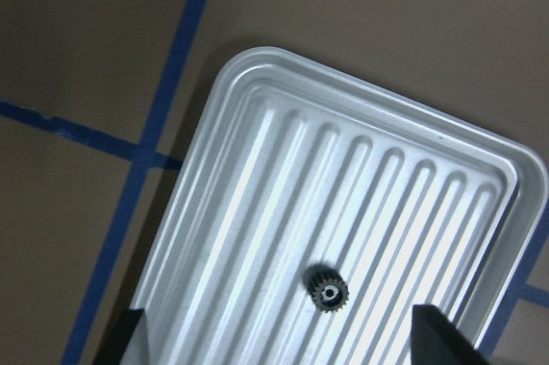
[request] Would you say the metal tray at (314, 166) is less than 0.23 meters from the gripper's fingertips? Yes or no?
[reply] yes
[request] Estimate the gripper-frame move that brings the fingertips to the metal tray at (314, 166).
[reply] 0.027 meters to the right; 0.044 meters up; 0.095 meters forward
